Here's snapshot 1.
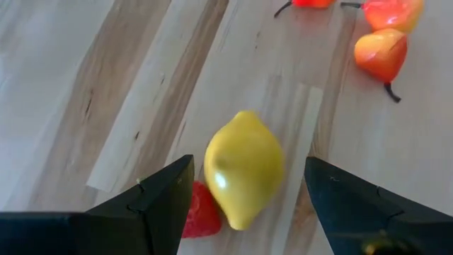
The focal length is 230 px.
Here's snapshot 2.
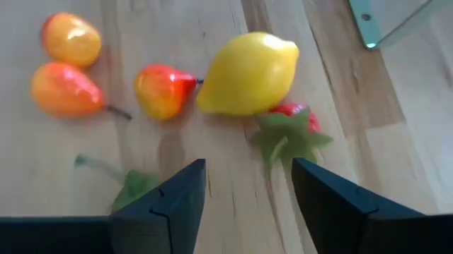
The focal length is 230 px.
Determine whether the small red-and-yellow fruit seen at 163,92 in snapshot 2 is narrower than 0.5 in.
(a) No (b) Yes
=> a
